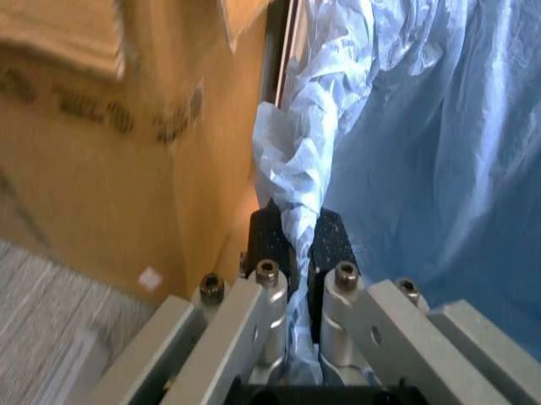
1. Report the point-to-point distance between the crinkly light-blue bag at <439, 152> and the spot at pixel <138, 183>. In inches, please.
~14.9 inches
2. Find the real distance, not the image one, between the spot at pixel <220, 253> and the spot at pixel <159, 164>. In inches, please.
~9.5 inches
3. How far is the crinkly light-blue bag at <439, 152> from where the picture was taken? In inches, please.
~7.4 inches
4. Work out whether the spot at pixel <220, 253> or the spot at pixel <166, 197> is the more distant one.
the spot at pixel <220, 253>
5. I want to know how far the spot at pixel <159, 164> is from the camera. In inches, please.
~14.5 inches
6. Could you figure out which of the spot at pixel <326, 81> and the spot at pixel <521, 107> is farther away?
the spot at pixel <521, 107>
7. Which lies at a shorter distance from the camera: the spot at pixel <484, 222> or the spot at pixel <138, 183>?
the spot at pixel <484, 222>
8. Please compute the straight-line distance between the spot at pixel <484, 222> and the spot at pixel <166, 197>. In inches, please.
~14.3 inches
